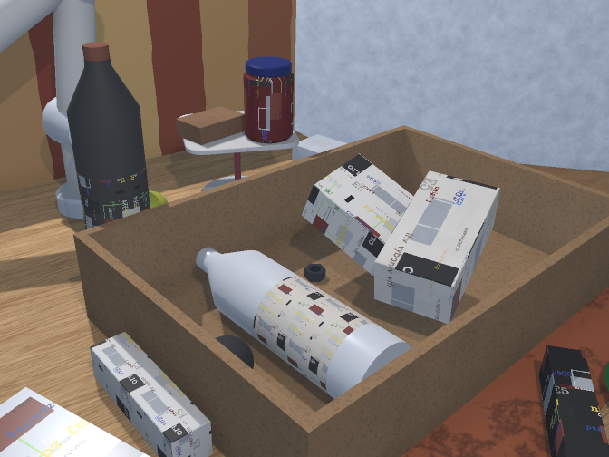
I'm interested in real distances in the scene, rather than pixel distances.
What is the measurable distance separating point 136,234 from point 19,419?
11.01 inches

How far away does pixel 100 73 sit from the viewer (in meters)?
0.743

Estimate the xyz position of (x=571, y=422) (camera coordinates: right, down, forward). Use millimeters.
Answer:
(250, 182, 589)

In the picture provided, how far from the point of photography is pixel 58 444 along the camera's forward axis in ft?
1.709

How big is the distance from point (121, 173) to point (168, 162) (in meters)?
0.451

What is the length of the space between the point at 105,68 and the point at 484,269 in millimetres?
575

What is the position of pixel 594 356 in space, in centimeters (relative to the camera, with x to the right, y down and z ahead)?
(34.3, 15.1, 74.2)

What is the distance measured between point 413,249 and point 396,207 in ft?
0.450

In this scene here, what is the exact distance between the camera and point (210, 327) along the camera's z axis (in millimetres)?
766

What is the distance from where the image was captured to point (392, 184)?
0.836m

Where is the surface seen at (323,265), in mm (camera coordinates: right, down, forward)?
(27, 53, 900)

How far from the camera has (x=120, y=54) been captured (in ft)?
3.692

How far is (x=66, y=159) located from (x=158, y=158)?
275mm

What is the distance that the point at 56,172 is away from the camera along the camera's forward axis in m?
1.143

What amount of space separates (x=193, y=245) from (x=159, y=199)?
6.27 inches

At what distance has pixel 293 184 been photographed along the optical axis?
3.056 ft

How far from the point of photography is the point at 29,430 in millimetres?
534

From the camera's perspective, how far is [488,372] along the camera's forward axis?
67.9cm
